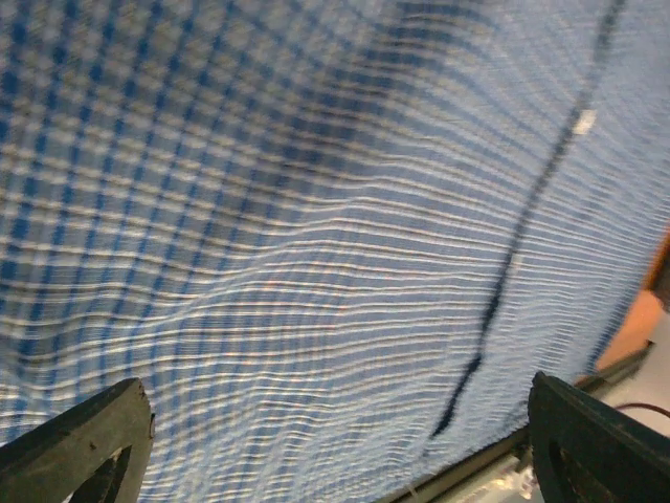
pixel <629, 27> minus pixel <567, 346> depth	-0.165 meters
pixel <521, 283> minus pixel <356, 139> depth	0.125 meters
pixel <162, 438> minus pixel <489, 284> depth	-0.093 meters
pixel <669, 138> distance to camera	0.313 meters
